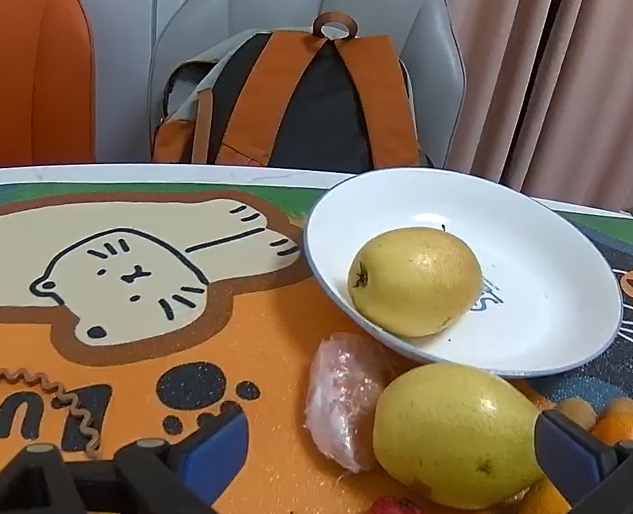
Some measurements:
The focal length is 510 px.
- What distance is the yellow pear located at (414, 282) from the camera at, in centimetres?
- 25.3 cm.
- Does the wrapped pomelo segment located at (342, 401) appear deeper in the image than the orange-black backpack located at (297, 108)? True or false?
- False.
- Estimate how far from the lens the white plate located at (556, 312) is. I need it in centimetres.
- 31.2 cm.
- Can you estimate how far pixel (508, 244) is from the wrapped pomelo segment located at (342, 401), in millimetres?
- 205 mm.
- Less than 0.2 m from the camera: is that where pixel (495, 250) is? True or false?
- False.
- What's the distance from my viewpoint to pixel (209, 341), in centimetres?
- 28.1 cm.
